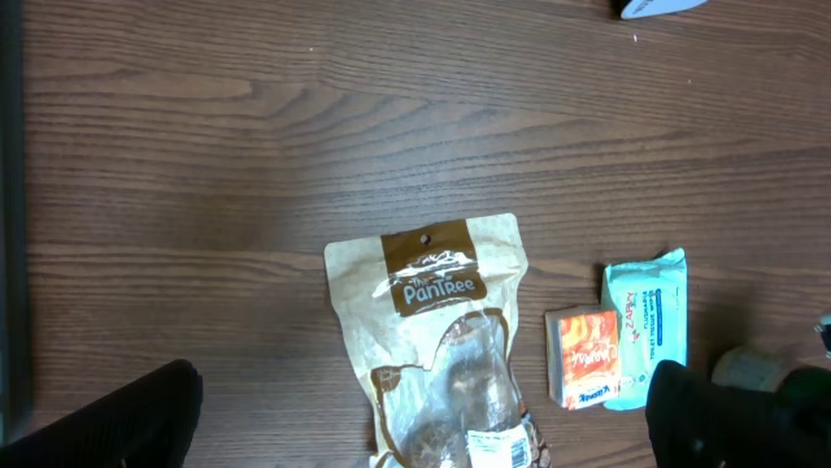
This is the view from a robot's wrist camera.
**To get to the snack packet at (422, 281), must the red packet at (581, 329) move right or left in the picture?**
left

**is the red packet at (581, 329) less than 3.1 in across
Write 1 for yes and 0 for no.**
1

